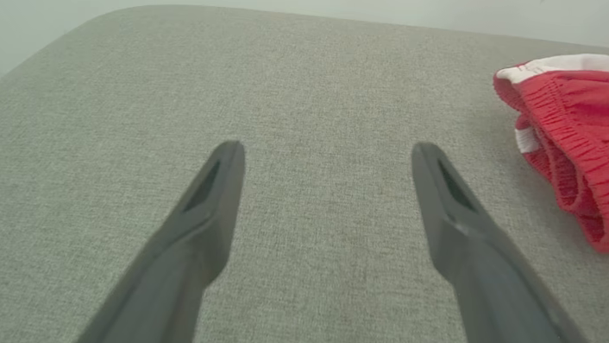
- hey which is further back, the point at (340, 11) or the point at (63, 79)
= point at (340, 11)
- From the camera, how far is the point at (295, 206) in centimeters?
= 23.5
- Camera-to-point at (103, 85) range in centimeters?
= 33.0
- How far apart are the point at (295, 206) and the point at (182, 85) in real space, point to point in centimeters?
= 15.5
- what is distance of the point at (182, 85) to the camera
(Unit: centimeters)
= 32.5
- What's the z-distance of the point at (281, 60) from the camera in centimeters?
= 35.7
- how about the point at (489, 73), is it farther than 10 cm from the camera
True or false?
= True
